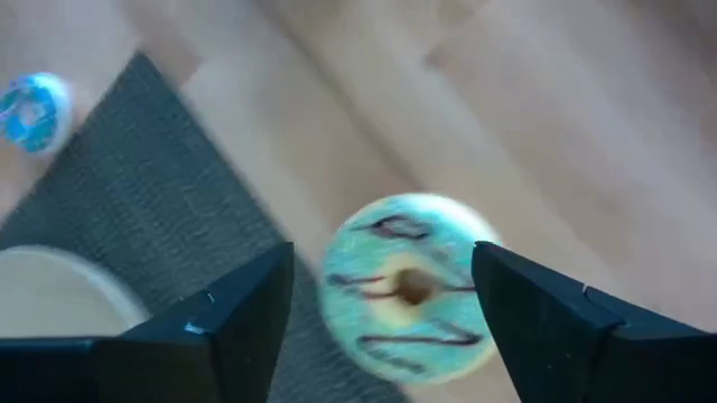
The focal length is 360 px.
- Looking at this photo, is pixel [251, 104] farther from the camera than pixel [254, 272]? True or false?
= true
- Which one is less deep in the scene, pixel [288, 61] or pixel [124, 25]?
= pixel [288, 61]
- What's the camera depth reading for pixel [452, 381]? (Unit: millimeters) No need to be exact. Number only.
= 177
- Please tell me the depth of pixel [481, 330] as seen from the camera. (Unit: millimeters) No need to be exact. Number only.
= 143
- Work out how far pixel [243, 26] is from the camera's viewpoint. (Unit: millimeters) No need to be exact. Number only.
= 201
